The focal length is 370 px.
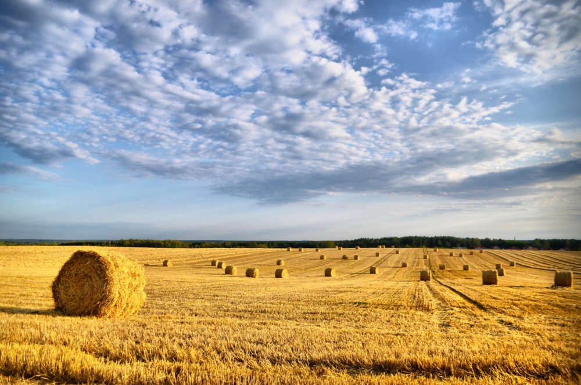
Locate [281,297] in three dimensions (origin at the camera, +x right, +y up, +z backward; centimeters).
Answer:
(-34, -399, -1400)

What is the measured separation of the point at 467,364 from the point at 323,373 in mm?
2101

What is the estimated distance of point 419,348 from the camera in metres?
6.05

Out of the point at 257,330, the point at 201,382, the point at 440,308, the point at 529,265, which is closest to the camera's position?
the point at 201,382

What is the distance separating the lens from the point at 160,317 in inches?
377

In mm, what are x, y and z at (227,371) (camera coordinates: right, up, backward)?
(-819, -2324, -4793)

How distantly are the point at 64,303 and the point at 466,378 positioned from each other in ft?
35.0

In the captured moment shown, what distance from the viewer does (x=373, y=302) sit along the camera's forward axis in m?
13.1

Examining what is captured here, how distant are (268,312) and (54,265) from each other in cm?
2938

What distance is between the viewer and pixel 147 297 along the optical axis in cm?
1393

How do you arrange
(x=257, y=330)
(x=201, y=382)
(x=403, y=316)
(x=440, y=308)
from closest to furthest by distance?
(x=201, y=382) < (x=257, y=330) < (x=403, y=316) < (x=440, y=308)

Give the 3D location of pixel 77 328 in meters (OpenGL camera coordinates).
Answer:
(-4.30, -2.75, -7.45)

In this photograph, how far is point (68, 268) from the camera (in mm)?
11062

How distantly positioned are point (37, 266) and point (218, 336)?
30515 millimetres

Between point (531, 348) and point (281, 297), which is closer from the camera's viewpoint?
point (531, 348)

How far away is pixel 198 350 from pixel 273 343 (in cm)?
130

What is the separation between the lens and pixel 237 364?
529 centimetres

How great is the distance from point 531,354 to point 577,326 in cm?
439

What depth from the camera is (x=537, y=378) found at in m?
4.88

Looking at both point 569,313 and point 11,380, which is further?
point 569,313

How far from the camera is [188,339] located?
260 inches

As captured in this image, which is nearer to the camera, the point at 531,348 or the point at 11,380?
the point at 11,380

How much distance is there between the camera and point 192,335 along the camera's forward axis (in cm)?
709
